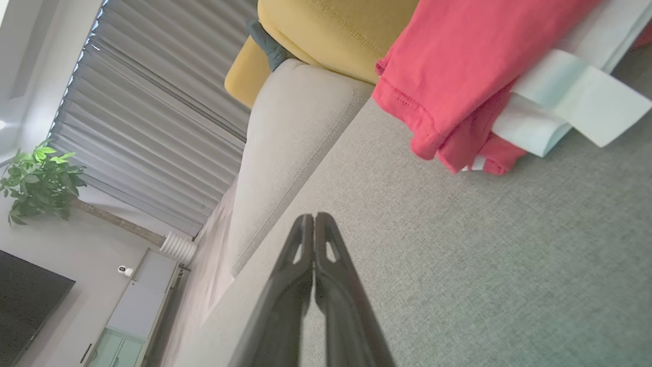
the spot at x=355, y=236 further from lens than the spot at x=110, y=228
nope
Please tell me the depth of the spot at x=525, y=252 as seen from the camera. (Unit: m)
I'd say 0.15 metres.
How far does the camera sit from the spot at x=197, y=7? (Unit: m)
That's 3.26 metres.
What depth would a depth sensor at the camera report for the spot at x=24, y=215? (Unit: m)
Depth: 2.76 metres.
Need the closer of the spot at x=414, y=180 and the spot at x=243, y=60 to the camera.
Closer: the spot at x=414, y=180
